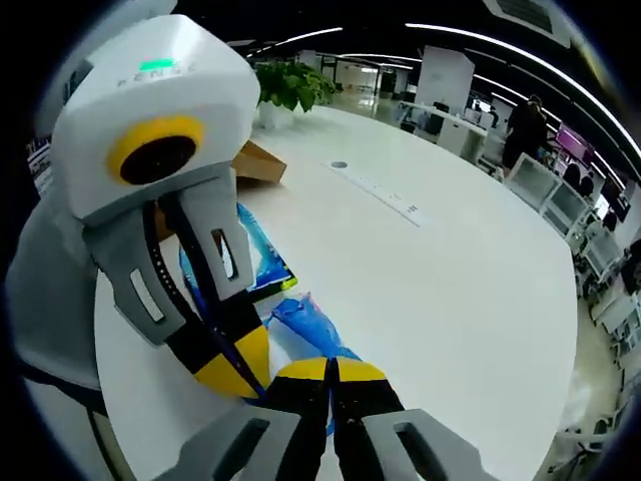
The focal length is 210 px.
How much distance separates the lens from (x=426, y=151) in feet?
2.120

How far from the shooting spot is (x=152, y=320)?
6.8 centimetres

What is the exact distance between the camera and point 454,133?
216.4 centimetres

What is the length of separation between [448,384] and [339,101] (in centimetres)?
657.4

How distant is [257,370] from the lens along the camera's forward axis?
106mm

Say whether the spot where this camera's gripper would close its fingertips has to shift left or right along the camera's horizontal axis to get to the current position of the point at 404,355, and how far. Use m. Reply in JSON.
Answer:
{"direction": "right", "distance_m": 0.066}

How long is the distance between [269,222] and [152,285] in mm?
261

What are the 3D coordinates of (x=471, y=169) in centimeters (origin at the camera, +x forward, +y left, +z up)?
(61.0, -52.2, 32.5)

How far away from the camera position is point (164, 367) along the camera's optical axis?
158 mm

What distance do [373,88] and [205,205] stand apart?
6.679 m

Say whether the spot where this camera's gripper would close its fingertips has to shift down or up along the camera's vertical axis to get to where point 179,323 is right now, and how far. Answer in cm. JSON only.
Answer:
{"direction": "up", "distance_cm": 2.5}

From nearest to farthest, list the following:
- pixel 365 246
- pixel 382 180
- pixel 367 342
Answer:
pixel 367 342
pixel 365 246
pixel 382 180

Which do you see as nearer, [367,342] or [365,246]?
[367,342]

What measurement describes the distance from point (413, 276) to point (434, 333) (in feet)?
0.275

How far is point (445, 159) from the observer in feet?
2.045

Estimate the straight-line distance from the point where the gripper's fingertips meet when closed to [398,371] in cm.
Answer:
10.1

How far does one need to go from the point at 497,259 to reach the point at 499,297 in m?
0.093

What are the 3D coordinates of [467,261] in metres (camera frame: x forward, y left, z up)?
(0.295, -0.224, -0.006)

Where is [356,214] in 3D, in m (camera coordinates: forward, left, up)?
(0.348, -0.043, 0.071)

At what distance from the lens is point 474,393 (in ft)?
0.528

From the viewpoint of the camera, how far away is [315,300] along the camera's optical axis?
0.238m

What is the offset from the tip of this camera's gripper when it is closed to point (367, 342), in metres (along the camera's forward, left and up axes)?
(0.079, -0.027, -0.033)

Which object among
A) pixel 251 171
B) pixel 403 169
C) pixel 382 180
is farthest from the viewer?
pixel 403 169

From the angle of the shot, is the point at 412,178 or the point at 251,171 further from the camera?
the point at 412,178

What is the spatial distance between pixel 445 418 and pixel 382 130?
0.962m

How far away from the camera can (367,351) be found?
7.88 inches

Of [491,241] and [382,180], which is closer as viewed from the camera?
[491,241]
